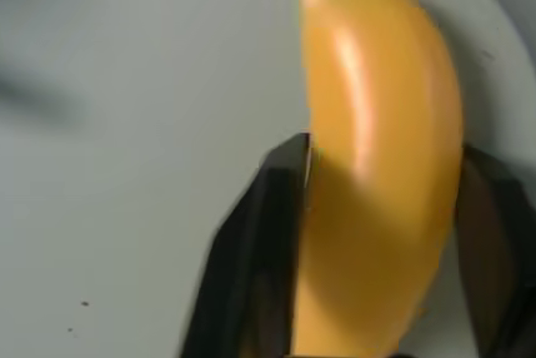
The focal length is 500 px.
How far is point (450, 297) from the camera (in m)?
0.135
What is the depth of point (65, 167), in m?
0.178
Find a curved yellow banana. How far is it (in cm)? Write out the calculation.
Position in the image: (384, 99)
Edge pixels: (311, 136), (461, 128)
Span in pixels = sqrt((461 - 311)^2 + (136 - 128)^2) = 150 px
Physical span: about 3.4 cm
Distance from the camera = focal length * physical span / span in pixels = 500 * 3.4 / 150 = 11.3 cm
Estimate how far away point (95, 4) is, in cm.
16.7
